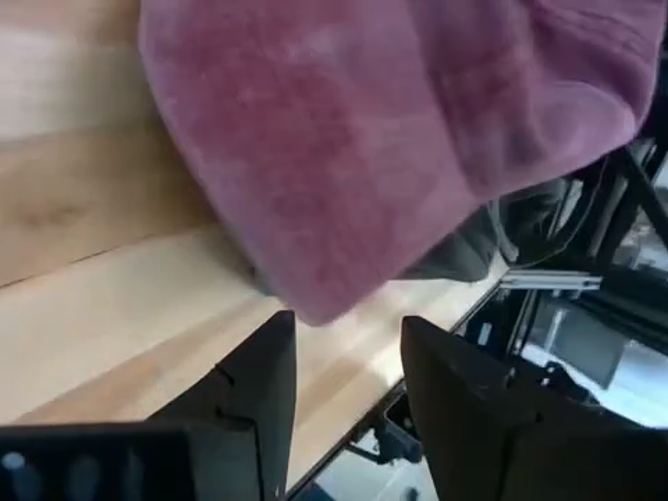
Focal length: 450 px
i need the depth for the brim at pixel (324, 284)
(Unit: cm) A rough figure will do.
About 18 cm
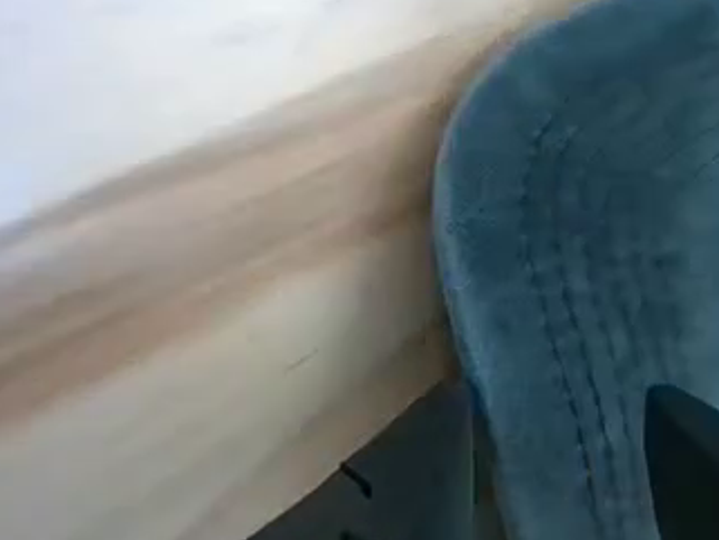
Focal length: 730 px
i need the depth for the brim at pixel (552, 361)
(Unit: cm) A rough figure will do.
About 14 cm
